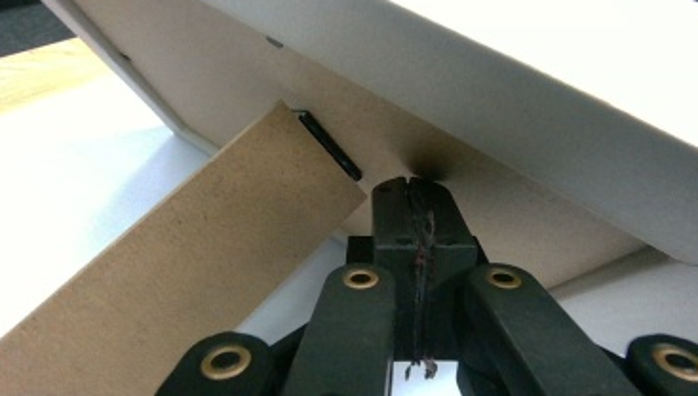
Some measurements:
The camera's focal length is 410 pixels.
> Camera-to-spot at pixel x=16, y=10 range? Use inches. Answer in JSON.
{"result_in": 58.8}
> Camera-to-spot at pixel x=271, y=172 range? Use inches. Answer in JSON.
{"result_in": 4.9}
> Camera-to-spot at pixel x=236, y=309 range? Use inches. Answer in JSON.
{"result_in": 5.5}
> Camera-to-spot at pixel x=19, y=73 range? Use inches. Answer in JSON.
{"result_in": 13.3}
